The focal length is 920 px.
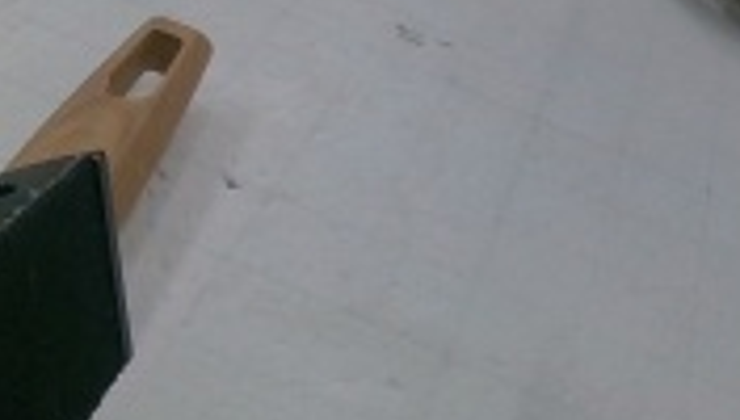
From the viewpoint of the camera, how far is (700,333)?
19.8 cm

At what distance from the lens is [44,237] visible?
0.09m

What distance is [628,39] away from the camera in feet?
0.88

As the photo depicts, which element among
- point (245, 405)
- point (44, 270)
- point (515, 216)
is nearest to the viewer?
point (44, 270)

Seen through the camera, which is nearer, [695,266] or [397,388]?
[397,388]

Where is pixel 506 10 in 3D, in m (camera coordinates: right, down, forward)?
(0.041, -0.059, 0.265)

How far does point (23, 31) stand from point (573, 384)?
0.15 meters

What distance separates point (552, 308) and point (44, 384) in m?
0.13

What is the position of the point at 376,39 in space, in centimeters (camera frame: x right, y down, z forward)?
(0.2, -4.6, 24.3)

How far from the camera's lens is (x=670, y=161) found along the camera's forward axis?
23.5 cm

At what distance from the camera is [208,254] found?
0.19 m

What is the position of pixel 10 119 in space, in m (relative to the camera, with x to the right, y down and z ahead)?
(-0.074, -0.019, 0.199)

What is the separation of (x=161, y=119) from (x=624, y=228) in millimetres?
108

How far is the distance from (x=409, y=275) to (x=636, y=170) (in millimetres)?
74

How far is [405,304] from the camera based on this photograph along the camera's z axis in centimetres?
18.7

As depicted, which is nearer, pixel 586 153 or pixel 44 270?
pixel 44 270

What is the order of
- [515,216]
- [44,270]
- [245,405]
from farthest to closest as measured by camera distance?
1. [515,216]
2. [245,405]
3. [44,270]

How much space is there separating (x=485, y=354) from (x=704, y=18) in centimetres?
16.2

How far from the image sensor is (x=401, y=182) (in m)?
0.21

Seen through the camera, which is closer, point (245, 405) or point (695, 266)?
point (245, 405)

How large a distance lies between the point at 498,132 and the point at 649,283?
0.176ft

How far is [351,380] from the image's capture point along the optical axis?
0.17 metres

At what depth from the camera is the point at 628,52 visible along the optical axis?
0.868 ft
